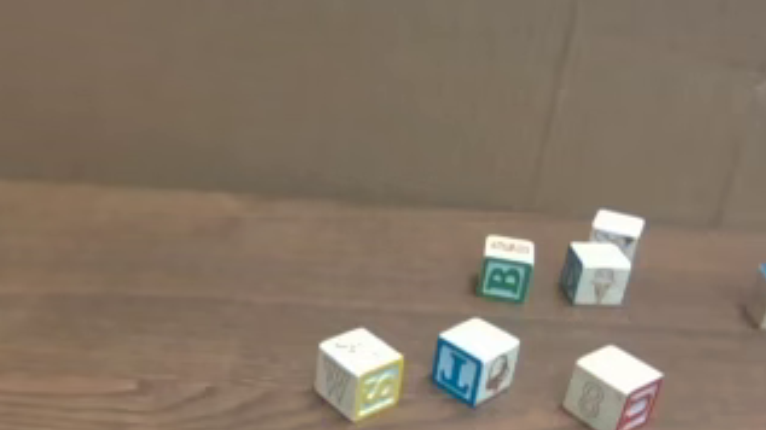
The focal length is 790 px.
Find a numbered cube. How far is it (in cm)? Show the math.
Pixel: (361, 365)
Edge pixels: (317, 390), (400, 357)
Span in the image = √((400 − 317)² + (390 − 357)²) = 89 px
Physical span ≈ 4.5 cm
Depth = focal length × physical span / span in the image = 790 × 4.5 / 89 = 39.9 cm
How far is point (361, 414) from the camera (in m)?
0.39
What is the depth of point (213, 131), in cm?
62.0
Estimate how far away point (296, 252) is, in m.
0.54
